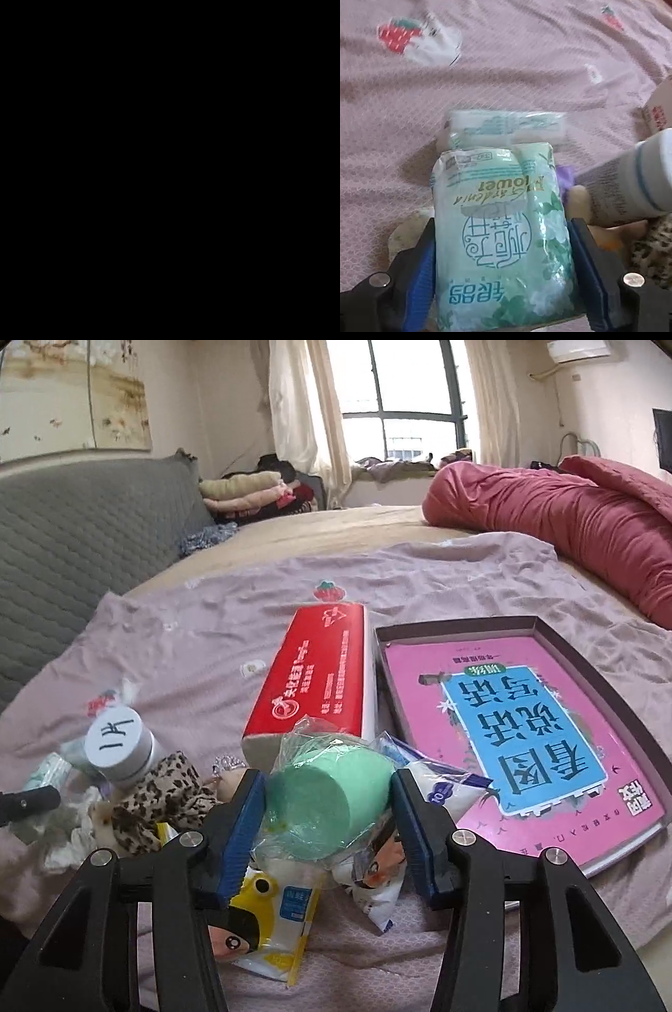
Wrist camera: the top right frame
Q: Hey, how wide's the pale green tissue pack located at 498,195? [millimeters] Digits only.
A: 46
